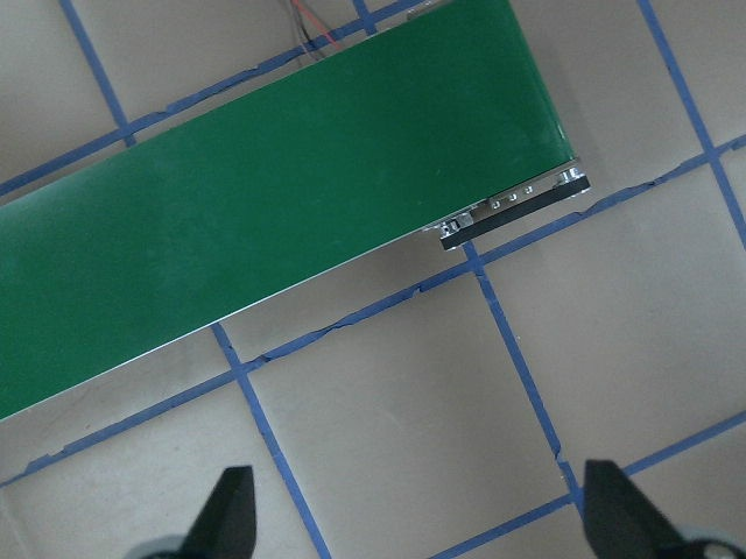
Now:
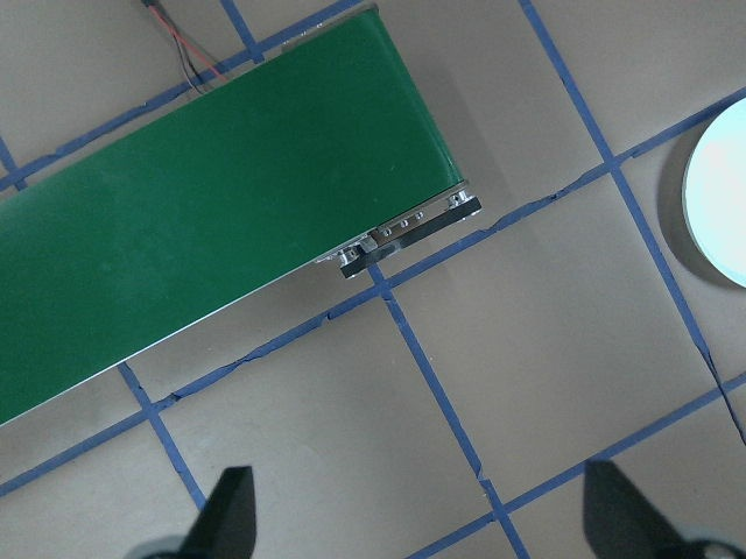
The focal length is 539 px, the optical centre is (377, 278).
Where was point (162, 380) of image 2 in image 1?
[253, 341]
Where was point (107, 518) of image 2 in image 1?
[189, 475]
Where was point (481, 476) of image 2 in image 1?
[560, 458]
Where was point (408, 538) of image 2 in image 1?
[482, 516]
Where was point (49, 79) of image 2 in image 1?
[164, 38]
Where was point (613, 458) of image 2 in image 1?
[692, 450]
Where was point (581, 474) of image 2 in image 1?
[656, 464]
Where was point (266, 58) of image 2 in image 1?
[379, 30]
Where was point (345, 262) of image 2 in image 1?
[447, 234]
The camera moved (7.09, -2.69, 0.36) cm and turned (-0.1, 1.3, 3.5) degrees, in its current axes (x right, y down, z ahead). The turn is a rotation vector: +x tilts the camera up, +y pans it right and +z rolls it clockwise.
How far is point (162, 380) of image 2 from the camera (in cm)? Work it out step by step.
In image 1: (253, 341)
Lens distortion: small
With the camera's turn undone = (253, 341) rotated by (0.1, -1.3, -3.5) degrees = (244, 348)
Shift in x = 244 - 162 = 82 px
Pixels from centre = 244 - 377 = -133 px
Depth = (focal length × move right - pixels from centre × move ahead) / shift = (539 × 7.09 - (-133) × 0.36) / 82 = (3821.51 - (-47.88)) / 82 = 3869.39 / 82 = 47.2 cm
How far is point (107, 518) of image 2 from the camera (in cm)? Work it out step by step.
In image 1: (189, 475)
Lens distortion: small
With the camera's turn undone = (189, 475) rotated by (0.1, -1.3, -3.5) degrees = (188, 487)
Shift in x = 188 - 107 = 81 px
Pixels from centre = 188 - 377 = -189 px
Depth = (focal length × move right - pixels from centre × move ahead) / shift = (539 × 7.09 - (-189) × 0.36) / 81 = (3821.51 - (-68.04)) / 81 = 3889.55 / 81 = 48.0 cm
